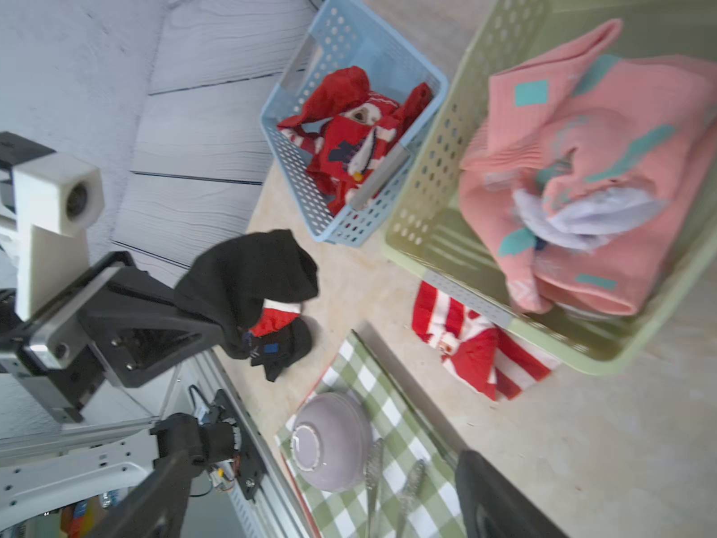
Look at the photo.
How far away does point [499, 97] sit from the point where this was shot?
0.251 m.
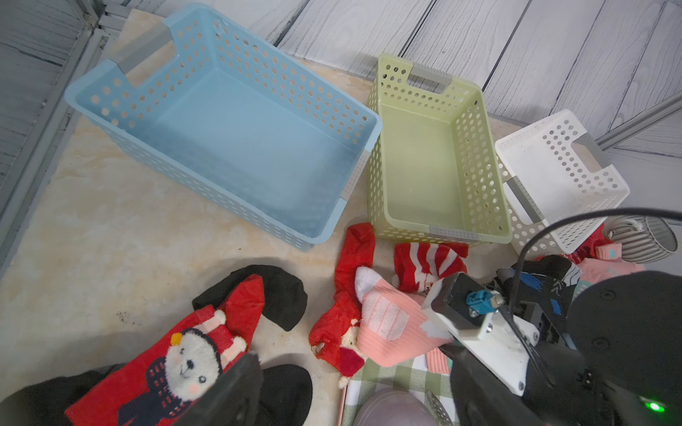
How far away does point [626, 300] sit from the point where this was shot?
0.111 m.
